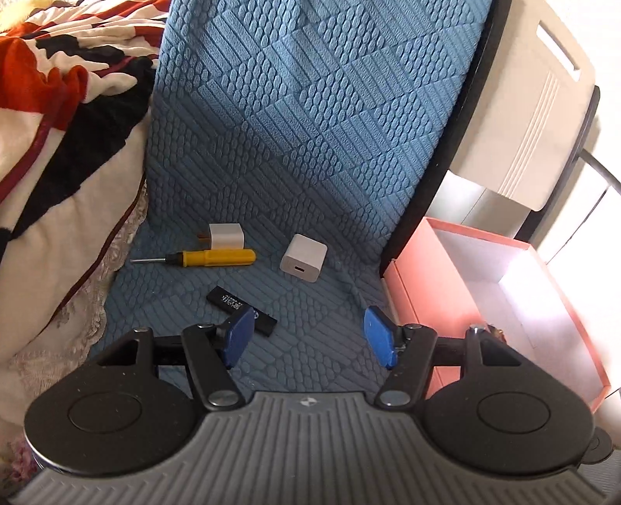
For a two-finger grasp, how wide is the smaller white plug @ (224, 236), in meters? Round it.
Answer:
0.04 meters
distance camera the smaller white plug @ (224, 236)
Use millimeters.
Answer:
364 millimeters
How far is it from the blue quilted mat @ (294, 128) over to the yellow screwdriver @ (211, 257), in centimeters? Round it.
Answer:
19 centimeters
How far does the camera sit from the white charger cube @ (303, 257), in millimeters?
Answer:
380 millimeters
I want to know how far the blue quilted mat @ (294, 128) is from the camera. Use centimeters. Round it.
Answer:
33 centimeters
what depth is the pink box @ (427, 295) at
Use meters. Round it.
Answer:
0.37 meters
